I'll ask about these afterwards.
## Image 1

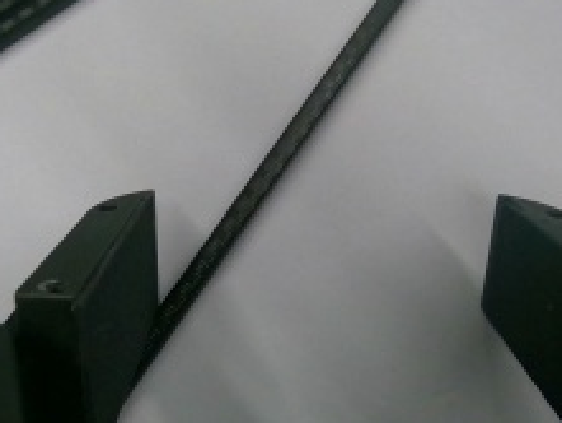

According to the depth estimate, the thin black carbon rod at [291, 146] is 11.9 cm from the camera.
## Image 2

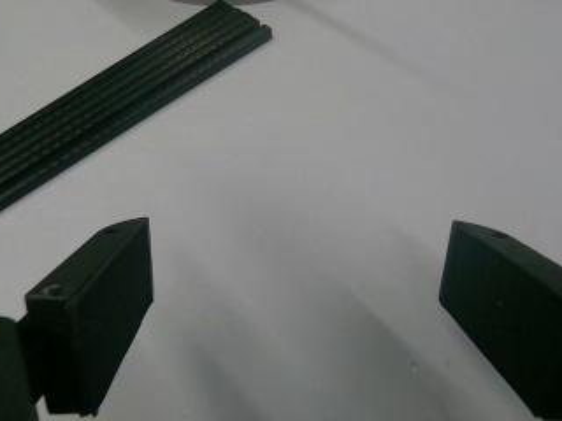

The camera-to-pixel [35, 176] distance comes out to 14.6 cm.
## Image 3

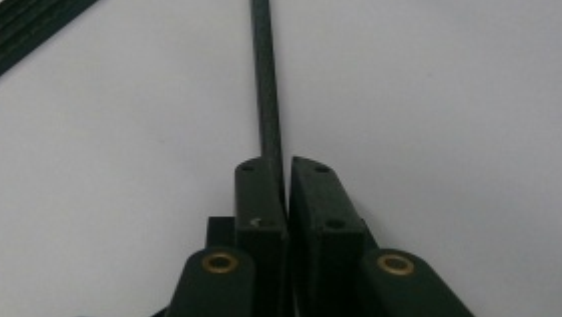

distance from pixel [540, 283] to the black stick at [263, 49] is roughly 9.7 cm
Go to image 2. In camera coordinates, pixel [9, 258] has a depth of 13.1 cm.
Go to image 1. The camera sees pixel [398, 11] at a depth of 13.0 cm.
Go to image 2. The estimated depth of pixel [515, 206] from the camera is 14.7 cm.
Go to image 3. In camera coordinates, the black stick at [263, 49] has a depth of 13.8 cm.
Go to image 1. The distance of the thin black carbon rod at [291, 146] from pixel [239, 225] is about 2.0 cm.
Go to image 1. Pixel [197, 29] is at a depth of 12.6 cm.
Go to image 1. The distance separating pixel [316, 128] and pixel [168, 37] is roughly 4.1 cm.
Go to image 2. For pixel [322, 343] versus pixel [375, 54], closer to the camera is pixel [322, 343].
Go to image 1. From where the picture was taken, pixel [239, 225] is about 11.3 cm away.
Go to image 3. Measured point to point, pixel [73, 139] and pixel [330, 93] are 7.9 cm apart.
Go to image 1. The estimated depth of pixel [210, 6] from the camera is 12.8 cm.
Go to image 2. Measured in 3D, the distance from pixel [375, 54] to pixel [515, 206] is 9.7 cm.
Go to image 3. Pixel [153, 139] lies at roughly 12.7 cm from the camera.
